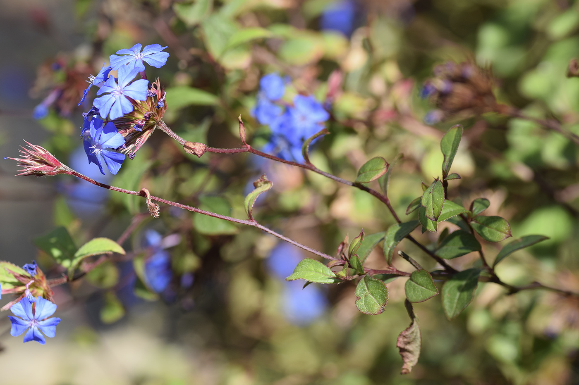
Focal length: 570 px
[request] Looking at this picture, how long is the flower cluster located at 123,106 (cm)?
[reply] 4.8
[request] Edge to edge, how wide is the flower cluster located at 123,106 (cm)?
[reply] 2.9
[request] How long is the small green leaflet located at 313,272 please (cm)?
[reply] 1.7
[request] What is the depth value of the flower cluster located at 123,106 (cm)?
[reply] 19.6
